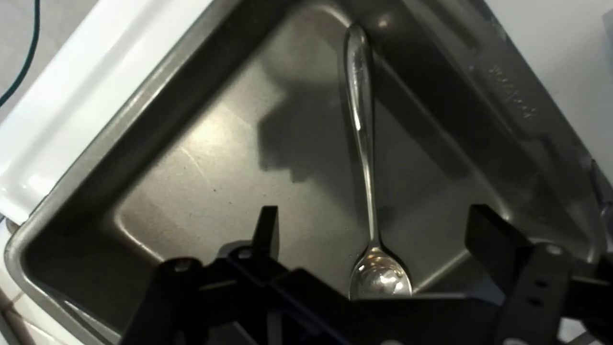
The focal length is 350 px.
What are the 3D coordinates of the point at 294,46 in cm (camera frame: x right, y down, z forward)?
(-0.8, -6.8, 18.7)

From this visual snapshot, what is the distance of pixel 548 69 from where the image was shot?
21.8cm

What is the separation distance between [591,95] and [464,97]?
0.128 metres

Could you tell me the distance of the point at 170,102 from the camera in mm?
158

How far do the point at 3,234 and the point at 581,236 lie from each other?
1.127 ft

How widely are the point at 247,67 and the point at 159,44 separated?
0.056 metres

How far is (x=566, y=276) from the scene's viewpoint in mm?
95

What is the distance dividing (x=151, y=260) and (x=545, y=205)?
0.228 meters

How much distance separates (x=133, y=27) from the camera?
0.648ft

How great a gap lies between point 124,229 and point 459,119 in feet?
0.672

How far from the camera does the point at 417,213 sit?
0.223 meters

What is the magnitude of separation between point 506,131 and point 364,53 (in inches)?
3.06

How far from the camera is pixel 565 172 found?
6.18 inches

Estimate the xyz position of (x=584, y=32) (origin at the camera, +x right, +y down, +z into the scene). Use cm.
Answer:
(16.6, -8.5, 21.1)

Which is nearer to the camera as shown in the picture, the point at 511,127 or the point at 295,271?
the point at 295,271

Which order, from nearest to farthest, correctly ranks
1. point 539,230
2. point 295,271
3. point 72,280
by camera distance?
point 295,271, point 72,280, point 539,230

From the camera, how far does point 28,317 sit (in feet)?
0.846

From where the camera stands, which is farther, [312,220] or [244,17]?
[312,220]

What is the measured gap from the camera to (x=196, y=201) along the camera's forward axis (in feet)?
0.704

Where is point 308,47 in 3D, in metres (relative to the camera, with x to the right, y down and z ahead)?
(0.000, -0.068, 0.188)

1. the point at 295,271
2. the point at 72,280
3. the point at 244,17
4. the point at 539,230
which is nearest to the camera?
the point at 295,271

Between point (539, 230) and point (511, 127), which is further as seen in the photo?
point (539, 230)

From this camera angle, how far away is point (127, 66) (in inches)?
8.05
